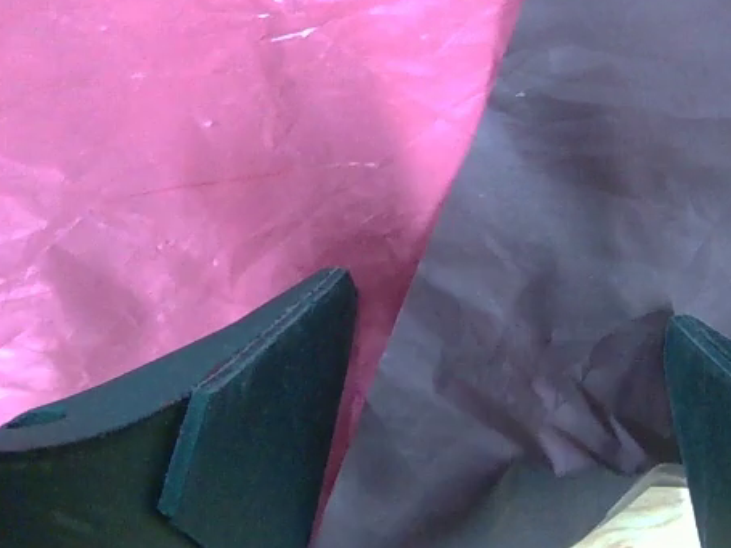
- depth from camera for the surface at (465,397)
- 14.8 cm
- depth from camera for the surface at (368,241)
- 15.5 cm
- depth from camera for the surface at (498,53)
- 14.5 cm
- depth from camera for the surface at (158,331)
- 16.4 cm
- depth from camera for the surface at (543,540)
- 14.9 cm
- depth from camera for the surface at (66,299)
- 16.7 cm
